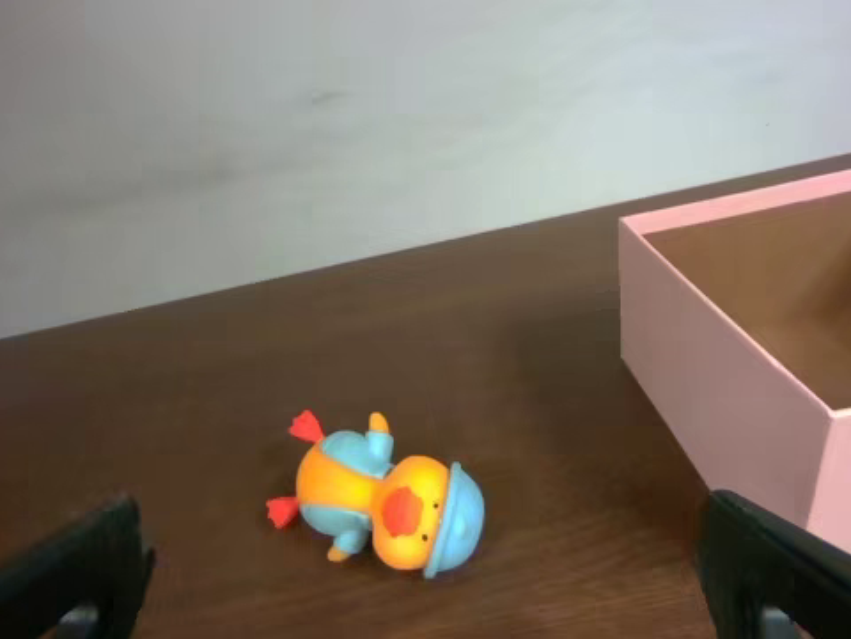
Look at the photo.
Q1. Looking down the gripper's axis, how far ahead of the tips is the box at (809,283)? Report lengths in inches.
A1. Still 10.5in.

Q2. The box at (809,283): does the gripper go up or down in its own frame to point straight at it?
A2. Shift down.

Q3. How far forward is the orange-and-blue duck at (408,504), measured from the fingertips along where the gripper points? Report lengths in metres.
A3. 0.133m or so.

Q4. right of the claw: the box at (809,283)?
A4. yes

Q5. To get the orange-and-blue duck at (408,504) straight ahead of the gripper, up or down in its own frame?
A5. Go down.

